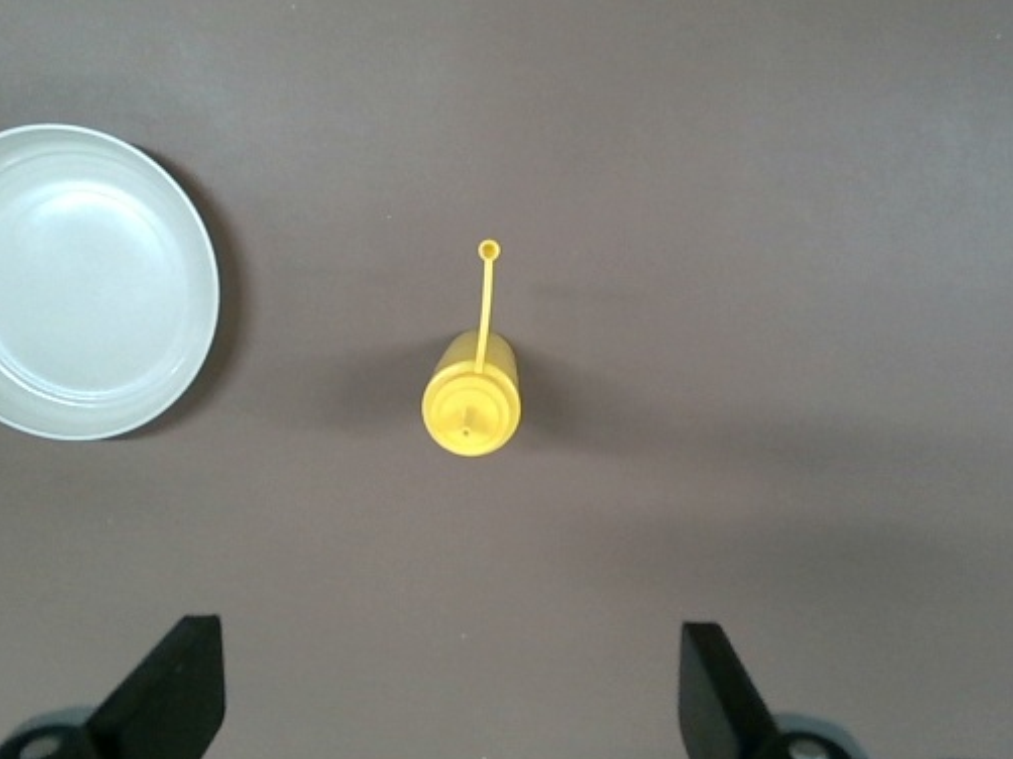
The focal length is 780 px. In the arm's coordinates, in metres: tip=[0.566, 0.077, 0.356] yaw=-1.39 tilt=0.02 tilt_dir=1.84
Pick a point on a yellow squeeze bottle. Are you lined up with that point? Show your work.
Yellow squeeze bottle: pixel (471, 396)
Where the gripper would land: (489, 429)
Gap right in the image ≈ -0.008 m
Gap up in the image ≈ 0.017 m
Image right, in the arm's axes = (cos(yaw), sin(yaw)) = (cos(-1.39), sin(-1.39)) = (0.180, -0.984)
Image up, in the arm's axes = (-sin(yaw), cos(yaw)) = (0.984, 0.180)
Move = gap right × image right + gap up × image up = -0.008 × (0.180, -0.984) + 0.017 × (0.984, 0.180) = (0.015, 0.011) m
Goal = tip + move = (0.566, 0.077) + (0.015, 0.011) = (0.581, 0.088) m
Length of the move = √(0.015² + 0.011²) = 0.019 m
Lined up (within 0.02 m)? 0.019 < 0.02, so yes
